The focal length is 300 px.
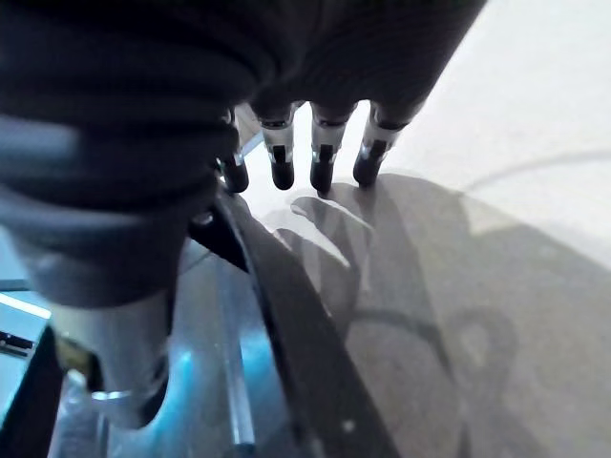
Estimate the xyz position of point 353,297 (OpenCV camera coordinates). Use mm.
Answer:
(28, 24, 132)

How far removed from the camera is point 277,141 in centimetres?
13.8

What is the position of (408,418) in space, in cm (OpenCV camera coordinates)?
(3.9, 5.8, 10.0)

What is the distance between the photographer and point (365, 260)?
13.7 cm

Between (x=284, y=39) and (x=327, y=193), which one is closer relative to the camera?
(x=284, y=39)

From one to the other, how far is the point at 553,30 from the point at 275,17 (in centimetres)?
14.4

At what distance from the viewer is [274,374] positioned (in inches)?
3.39

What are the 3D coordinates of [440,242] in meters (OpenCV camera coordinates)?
(0.059, 0.000, 0.119)

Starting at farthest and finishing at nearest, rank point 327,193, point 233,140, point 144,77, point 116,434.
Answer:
point 327,193
point 116,434
point 233,140
point 144,77

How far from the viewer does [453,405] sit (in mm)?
95

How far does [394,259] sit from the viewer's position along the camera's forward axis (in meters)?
0.128

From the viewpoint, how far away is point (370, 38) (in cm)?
6.4

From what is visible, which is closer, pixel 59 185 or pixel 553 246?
pixel 59 185

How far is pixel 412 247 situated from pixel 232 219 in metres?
0.076

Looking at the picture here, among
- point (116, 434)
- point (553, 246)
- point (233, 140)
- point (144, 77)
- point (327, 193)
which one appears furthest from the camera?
point (327, 193)

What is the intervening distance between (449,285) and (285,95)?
0.283ft

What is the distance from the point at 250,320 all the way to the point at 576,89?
0.483 ft

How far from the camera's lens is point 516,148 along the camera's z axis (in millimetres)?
115

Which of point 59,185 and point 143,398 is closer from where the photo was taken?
point 59,185

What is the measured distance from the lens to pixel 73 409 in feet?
0.378

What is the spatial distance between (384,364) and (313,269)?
0.054 meters

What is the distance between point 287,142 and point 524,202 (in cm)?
9.7

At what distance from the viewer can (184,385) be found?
131mm
